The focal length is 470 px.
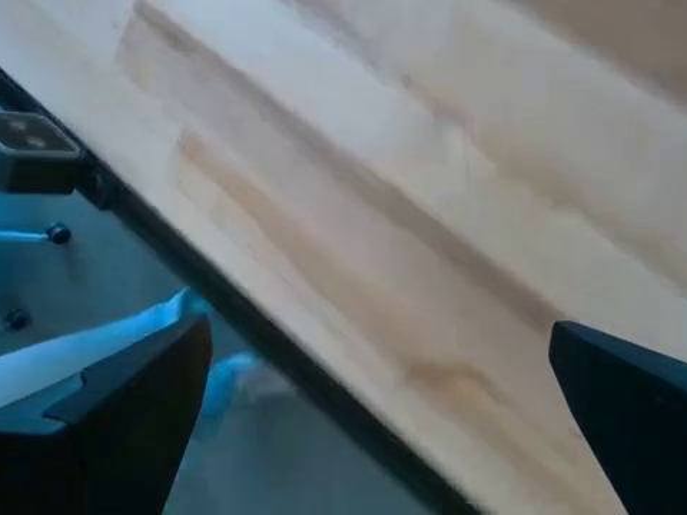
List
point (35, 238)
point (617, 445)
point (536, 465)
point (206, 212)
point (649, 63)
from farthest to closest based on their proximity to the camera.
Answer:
point (35, 238) > point (206, 212) > point (536, 465) > point (649, 63) > point (617, 445)

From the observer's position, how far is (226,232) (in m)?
0.257

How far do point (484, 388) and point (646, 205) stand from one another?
0.102 m

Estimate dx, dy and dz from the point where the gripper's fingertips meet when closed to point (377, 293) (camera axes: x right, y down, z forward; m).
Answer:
(0.005, -0.001, 0.118)

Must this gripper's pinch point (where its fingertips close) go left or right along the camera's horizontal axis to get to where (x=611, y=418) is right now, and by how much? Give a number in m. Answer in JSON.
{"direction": "right", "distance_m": 0.039}

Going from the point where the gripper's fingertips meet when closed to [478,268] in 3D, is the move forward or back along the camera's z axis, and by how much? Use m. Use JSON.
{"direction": "forward", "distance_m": 0.098}

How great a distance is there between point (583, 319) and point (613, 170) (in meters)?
0.062

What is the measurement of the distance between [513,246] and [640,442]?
12.7cm

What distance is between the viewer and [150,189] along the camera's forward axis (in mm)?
274

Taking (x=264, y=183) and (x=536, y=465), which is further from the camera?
(x=264, y=183)

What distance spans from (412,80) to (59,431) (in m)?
0.194

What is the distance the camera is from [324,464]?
1038mm

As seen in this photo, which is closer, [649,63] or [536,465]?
[649,63]

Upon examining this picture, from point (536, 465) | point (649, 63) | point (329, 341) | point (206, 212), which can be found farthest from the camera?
point (206, 212)

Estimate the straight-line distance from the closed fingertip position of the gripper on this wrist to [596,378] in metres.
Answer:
0.043

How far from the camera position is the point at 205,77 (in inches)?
9.89

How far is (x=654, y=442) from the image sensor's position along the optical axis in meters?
0.077

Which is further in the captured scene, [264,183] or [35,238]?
[35,238]

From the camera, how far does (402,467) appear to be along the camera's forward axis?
0.765 ft

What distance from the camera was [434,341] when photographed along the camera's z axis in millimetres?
218

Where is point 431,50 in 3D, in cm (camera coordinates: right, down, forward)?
(3.9, -9.1, 20.4)

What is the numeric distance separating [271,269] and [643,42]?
191 mm

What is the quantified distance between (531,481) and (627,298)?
3.65 inches

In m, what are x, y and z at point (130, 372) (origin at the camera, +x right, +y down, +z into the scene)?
(-0.034, 0.018, 0.073)

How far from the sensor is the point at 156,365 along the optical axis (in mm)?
79

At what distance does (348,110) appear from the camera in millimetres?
222

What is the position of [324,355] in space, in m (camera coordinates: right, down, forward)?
(-0.010, 0.051, 0.242)
